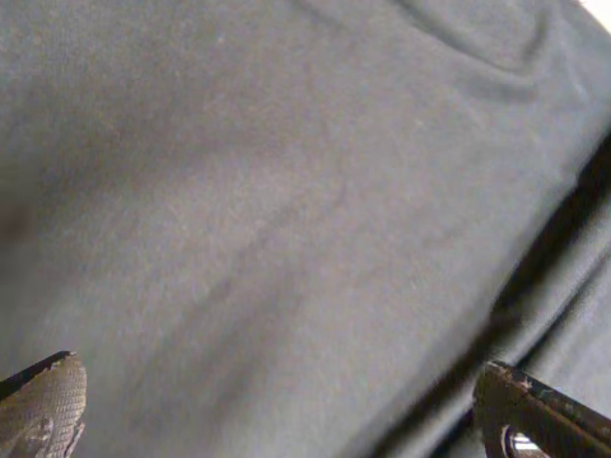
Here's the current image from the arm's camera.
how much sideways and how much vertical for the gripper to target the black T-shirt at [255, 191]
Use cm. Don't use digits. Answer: one centimetre left / one centimetre up
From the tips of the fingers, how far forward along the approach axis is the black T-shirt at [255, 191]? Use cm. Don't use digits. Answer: nine centimetres
